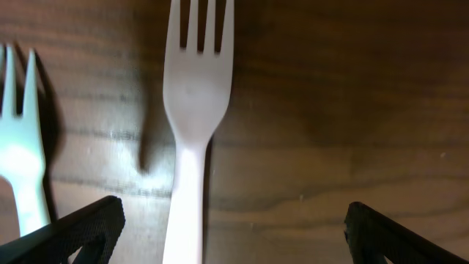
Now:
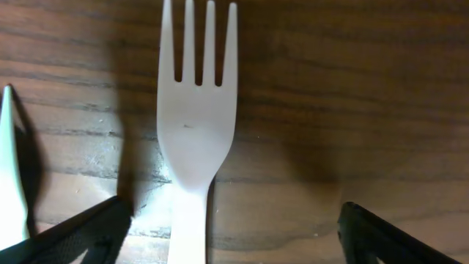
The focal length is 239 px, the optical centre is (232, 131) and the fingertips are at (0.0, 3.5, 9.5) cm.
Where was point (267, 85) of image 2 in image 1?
[258, 57]
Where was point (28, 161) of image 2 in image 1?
[47, 123]
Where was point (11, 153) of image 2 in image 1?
[34, 115]
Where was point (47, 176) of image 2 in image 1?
[63, 137]
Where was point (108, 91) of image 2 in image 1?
[122, 59]
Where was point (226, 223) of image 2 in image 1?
[221, 184]
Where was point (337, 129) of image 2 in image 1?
[320, 97]
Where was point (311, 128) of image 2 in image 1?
[297, 96]
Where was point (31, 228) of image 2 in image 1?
[46, 186]
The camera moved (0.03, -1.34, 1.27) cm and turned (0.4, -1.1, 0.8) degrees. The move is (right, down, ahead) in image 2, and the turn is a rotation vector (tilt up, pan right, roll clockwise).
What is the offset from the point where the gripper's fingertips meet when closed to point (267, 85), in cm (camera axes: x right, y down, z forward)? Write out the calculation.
Match in image 1: (258, 57)
Lens distortion: small
Corrected for the turn = (258, 57) rotated by (-0.4, 1.1, -0.8) degrees = (262, 58)
Disparity in y = 58 − 85 = -27 px
Pixels from centre = 58 − 131 = -73 px
Depth = (focal length × move down − pixels from centre × move ahead) / disparity = (239 × (-1.34) − (-73) × 1.27) / (-27) = (-320.26 − (-92.71)) / (-27) = -227.55 / (-27) = 8.4 cm
Right of the camera = (x − centre x) × depth / focal length = (267 − 232) × 8.4 / 239 = 1.2 cm
Down from the camera = (y − centre y) × depth / focal length = (85 − 131) × 8.4 / 239 = -1.6 cm
Offset = (right, down, depth) − fingertips = (1.2, -1.6, 8.4) − (0.0, 3.5, 9.5) = (1.2, -5.1, -1.1) cm
Between the fingers? no
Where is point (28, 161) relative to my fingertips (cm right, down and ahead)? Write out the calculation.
Match in image 1: (47, 123)
Lens distortion: small
Corrected for the turn = (47, 123) rotated by (-0.4, 1.1, -0.8) degrees = (54, 127)
Disparity in y = 127 − 161 = -34 px
Pixels from centre = 127 − 131 = -4 px
Depth = (focal length × move down − pixels from centre × move ahead) / disparity = (239 × (-1.34) − (-4) × 1.27) / (-34) = (-320.26 − (-5.08)) / (-34) = -315.18 / (-34) = 9.3 cm
Right of the camera = (x − centre x) × depth / focal length = (28 − 232) × 9.3 / 239 = -7.9 cm
Down from the camera = (y − centre y) × depth / focal length = (161 − 131) × 9.3 / 239 = 1.2 cm
Offset = (right, down, depth) − fingertips = (-7.9, 1.2, 9.3) − (0.0, 3.5, 9.5) = (-7.9, -2.3, -0.2) cm
Between the fingers? no
